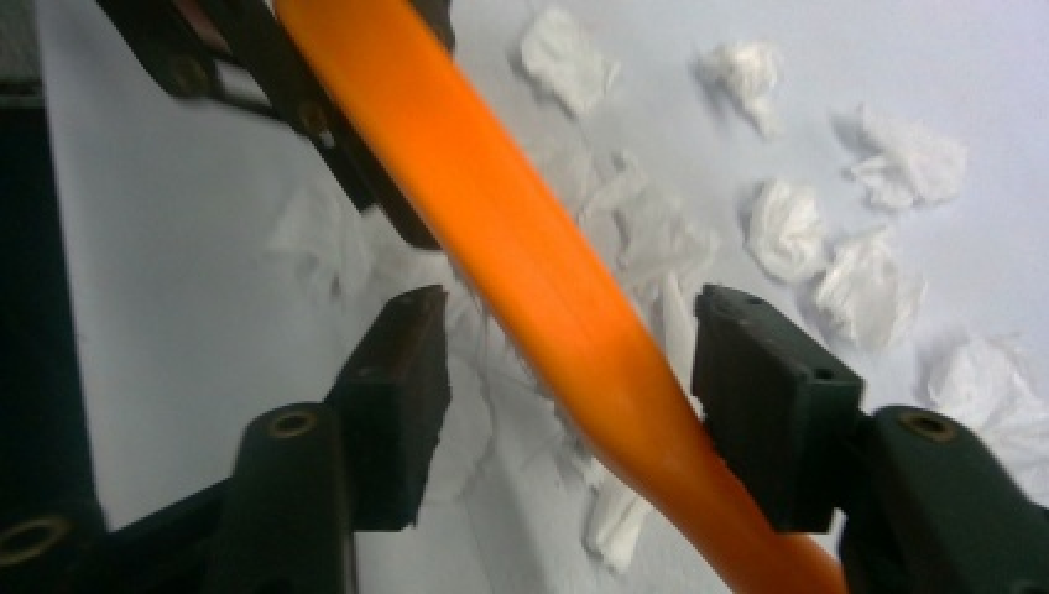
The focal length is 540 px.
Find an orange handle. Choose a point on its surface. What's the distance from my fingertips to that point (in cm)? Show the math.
Where the fingertips would meet: at (566, 327), depth ~ 11.2 cm
Orange handle: at (500, 226), depth ~ 8.2 cm
Ahead = object depth - fingertip depth = 8.2 - 11.2 = -3.0 cm
Right of the fingertips ~ -1.2 cm
Down from the fingertips ~ -1.7 cm
Total distance = sqrt(ahead**2 + right**2 + down**2) = sqrt((-3.0)**2 + (-1.2)**2 + (-1.7)**2) = 3.7 cm
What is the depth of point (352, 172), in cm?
9.8
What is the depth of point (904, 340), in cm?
22.2
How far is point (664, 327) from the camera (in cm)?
20.4
